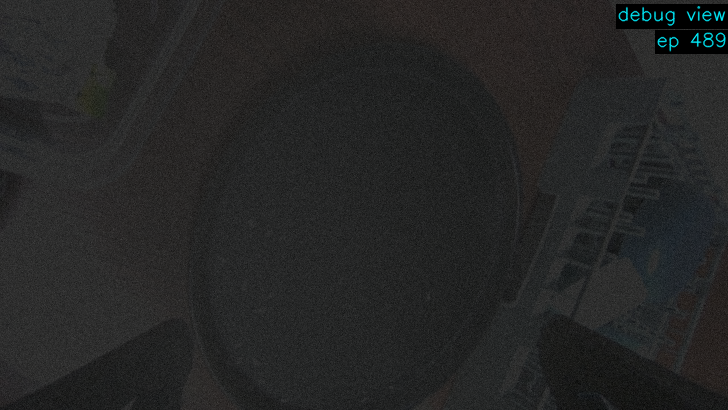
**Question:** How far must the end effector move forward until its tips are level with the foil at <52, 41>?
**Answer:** 5.1 inches

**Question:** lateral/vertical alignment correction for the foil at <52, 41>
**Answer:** 6.2 inches to the left / 2.6 inches up

